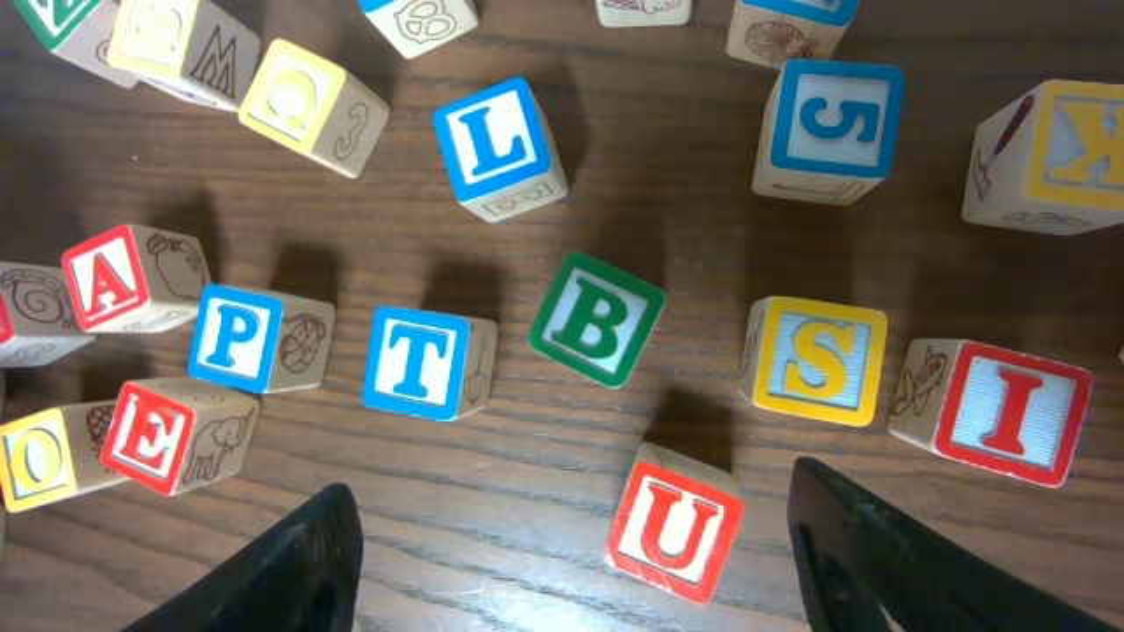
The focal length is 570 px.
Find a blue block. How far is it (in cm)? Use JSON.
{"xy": [418, 339], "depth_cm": 16.6}
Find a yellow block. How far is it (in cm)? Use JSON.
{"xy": [817, 376], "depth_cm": 14.6}
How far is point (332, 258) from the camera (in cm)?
20.6
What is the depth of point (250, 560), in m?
0.069
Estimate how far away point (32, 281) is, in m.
0.207
